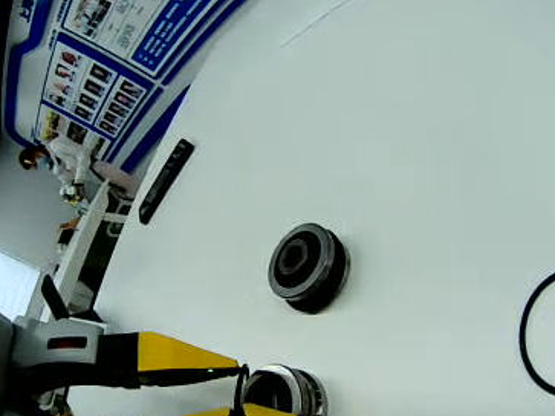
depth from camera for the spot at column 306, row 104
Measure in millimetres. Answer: The camera is 286 mm from the spot at column 306, row 104.
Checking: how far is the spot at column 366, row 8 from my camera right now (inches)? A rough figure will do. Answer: Roughly 12 in from the viewpoint.
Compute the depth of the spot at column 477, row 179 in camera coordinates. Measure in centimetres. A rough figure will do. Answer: Roughly 13 cm.
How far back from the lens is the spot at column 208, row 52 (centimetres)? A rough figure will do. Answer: 223 cm.
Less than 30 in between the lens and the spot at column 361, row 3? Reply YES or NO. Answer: YES
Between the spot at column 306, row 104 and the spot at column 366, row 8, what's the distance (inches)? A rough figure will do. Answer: About 6 in.
